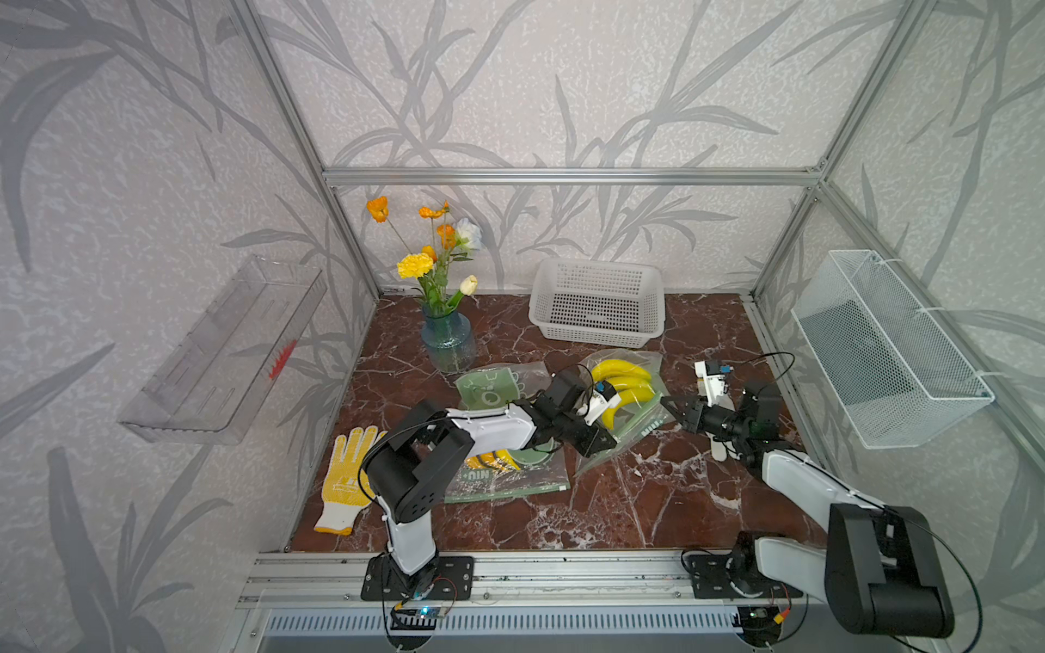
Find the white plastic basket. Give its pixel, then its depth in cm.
(600, 307), 119.2 cm
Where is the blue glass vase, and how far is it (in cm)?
(448, 339), 96.6 cm
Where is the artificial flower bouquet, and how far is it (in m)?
(436, 300), 0.948 m
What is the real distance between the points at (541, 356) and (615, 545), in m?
0.48
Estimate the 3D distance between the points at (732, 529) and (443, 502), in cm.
59.6
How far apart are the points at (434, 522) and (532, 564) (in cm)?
21.4
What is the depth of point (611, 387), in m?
0.81
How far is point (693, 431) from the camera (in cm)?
75.8
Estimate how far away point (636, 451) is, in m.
0.92
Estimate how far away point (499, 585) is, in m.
0.75
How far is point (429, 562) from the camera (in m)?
0.64
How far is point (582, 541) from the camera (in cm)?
79.6
